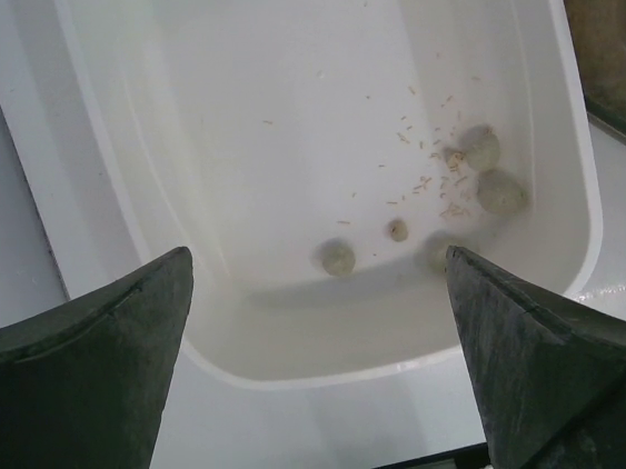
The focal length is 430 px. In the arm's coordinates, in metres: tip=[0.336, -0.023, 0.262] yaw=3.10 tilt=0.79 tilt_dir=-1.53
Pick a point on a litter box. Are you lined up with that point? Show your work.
Litter box: pixel (612, 35)
Going straight down, the gripper lands at: (346, 200)
Offset right in the picture ≈ 0.168 m
Offset up in the picture ≈ 0.110 m
Picture right, in the arm's axes = (cos(yaw), sin(yaw)) = (cos(3.10), sin(3.10)) = (-0.999, 0.042)
Picture up, in the arm's axes = (-sin(yaw), cos(yaw)) = (-0.042, -0.999)
Move = offset right · picture right + offset up · picture up = 0.168 · (-0.999, 0.042) + 0.110 · (-0.042, -0.999) = (-0.172, -0.103) m
Target = tip + move = (0.336, -0.023) + (-0.172, -0.103) = (0.164, -0.126) m
Distance to move = √((-0.172)² + (-0.103)²) = 0.200 m
Lined up (within 0.02 m)? 0.200 ≥ 0.02, so no
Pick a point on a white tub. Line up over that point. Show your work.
White tub: pixel (572, 102)
Going straight down, the gripper lands at: (346, 200)
Offset right in the picture ≈ 0.153 m
Offset up in the picture ≈ 0.071 m
Picture right, in the arm's axes = (cos(yaw), sin(yaw)) = (cos(3.10), sin(3.10)) = (-0.999, 0.042)
Picture up, in the arm's axes = (-sin(yaw), cos(yaw)) = (-0.042, -0.999)
Move = offset right · picture right + offset up · picture up = 0.153 · (-0.999, 0.042) + 0.071 · (-0.042, -0.999) = (-0.156, -0.065) m
Target = tip + move = (0.336, -0.023) + (-0.156, -0.065) = (0.180, -0.088) m
Distance to move = √((-0.156)² + (-0.065)²) = 0.169 m
Already lined up (within 0.02 m)? 0.169 ≥ 0.02, so no
